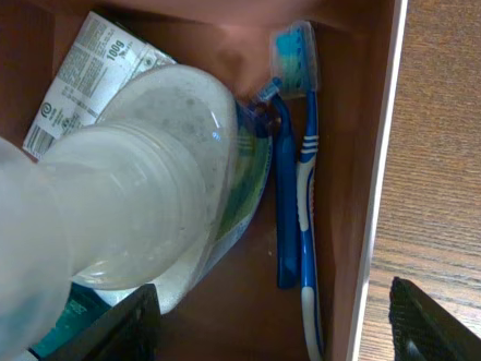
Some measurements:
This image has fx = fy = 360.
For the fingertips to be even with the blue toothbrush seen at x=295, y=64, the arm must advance 4.8 inches.
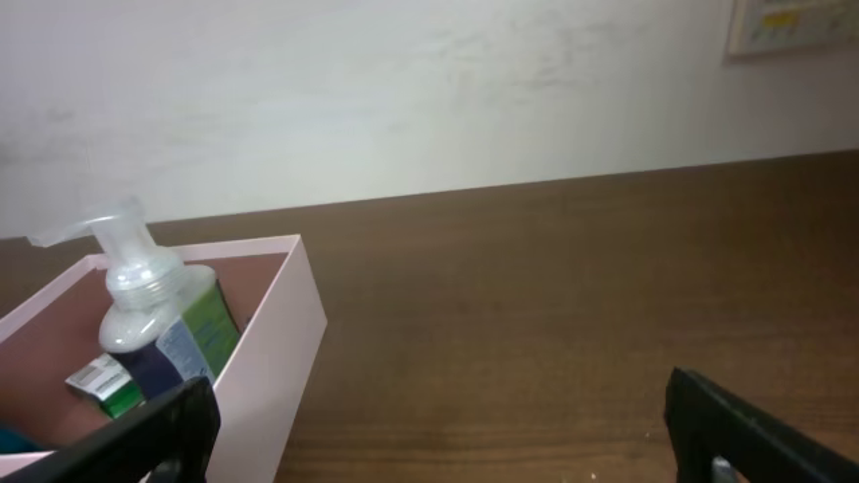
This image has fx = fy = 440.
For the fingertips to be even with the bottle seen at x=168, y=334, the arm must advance 5.4 inches.
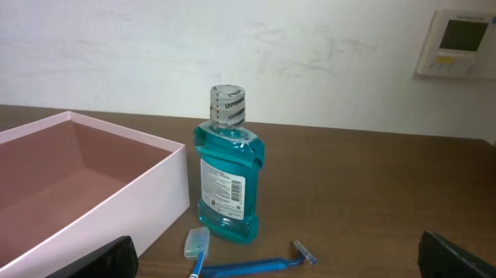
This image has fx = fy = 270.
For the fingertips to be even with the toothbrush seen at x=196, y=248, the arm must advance 6.0 inches.
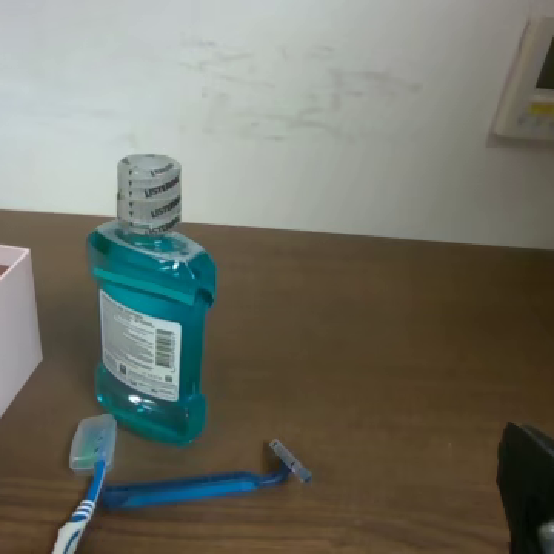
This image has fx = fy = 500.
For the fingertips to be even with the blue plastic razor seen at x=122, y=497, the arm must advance 4.8 inches.
